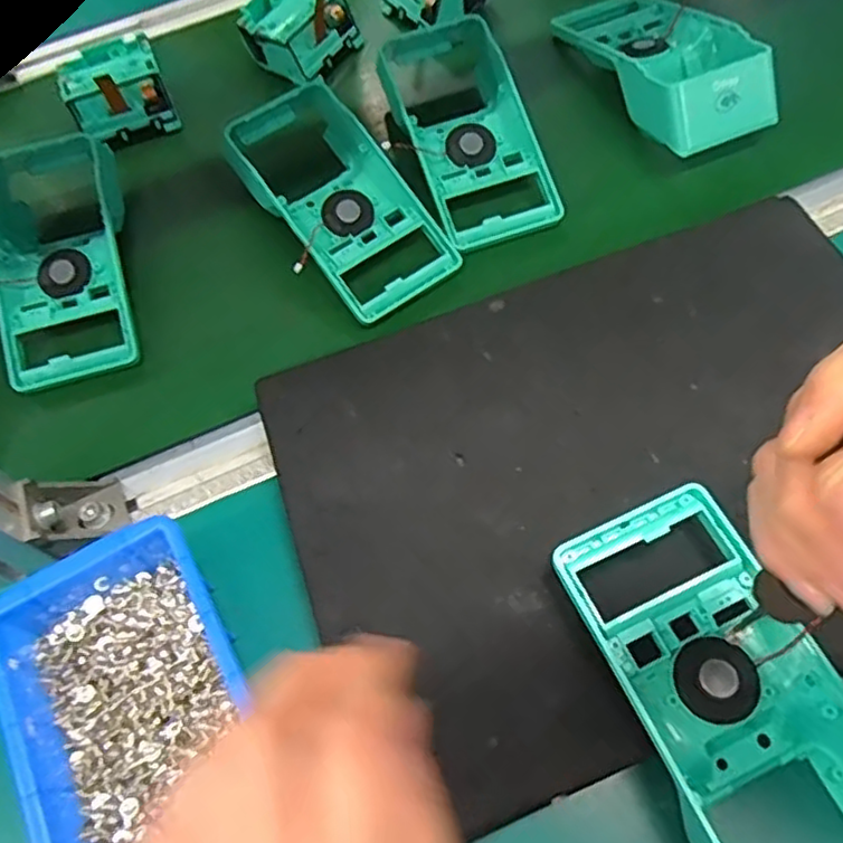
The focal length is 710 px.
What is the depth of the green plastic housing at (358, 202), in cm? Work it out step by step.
Endpoints: (265, 103), (415, 298)
Physical size ≈ 16.6 cm
Apparent size = √((415 − 265)² + (298 − 103)²) = 246 px
Depth = focal length × physical size / apparent size = 710 × 16.6 / 246 = 47.9 cm
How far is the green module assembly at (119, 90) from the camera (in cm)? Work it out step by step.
Endpoints: (93, 45), (131, 141)
Physical size ≈ 7.9 cm
Apparent size = √((131 − 93)² + (141 − 45)²) = 103 px
Depth = focal length × physical size / apparent size = 710 × 7.9 / 103 = 54.5 cm
